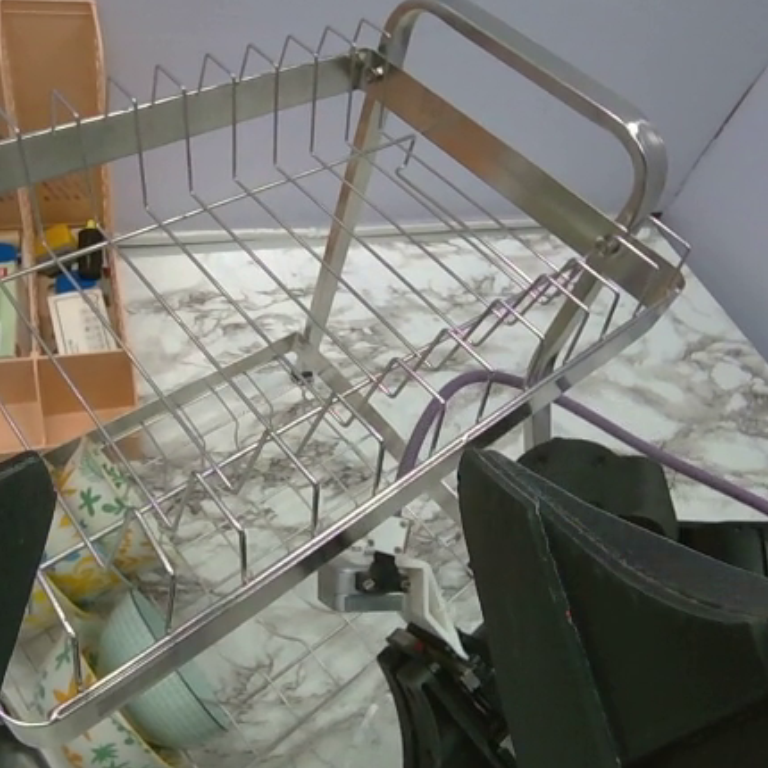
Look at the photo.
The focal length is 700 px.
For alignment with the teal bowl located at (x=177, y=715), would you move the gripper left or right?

I'd say left.

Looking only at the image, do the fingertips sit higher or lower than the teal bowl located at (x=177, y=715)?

The fingertips are higher in the image.

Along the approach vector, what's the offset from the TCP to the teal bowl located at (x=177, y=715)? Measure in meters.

0.034 meters from the fingertips.

